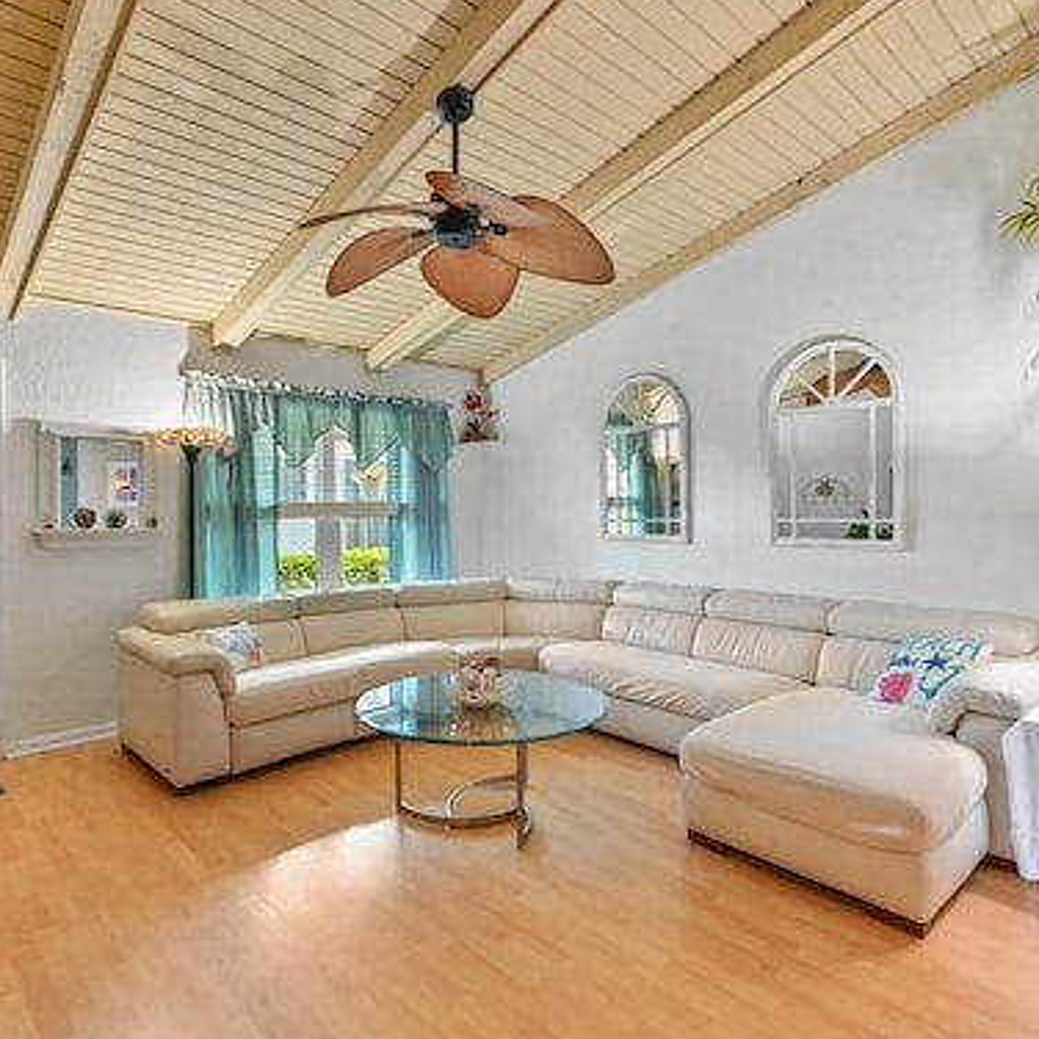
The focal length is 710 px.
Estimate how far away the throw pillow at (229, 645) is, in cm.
368.8
